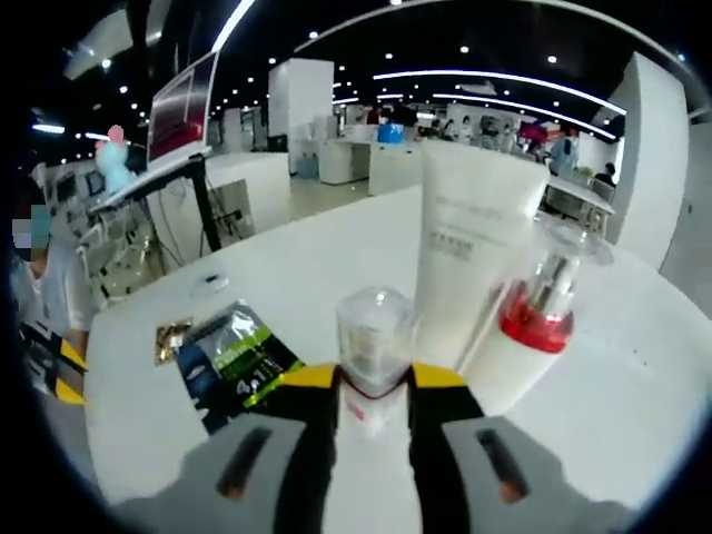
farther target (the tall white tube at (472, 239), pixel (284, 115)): pixel (284, 115)
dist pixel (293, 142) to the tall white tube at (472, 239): 4.52 m
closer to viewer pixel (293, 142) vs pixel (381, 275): pixel (381, 275)
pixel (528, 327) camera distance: 0.08 m
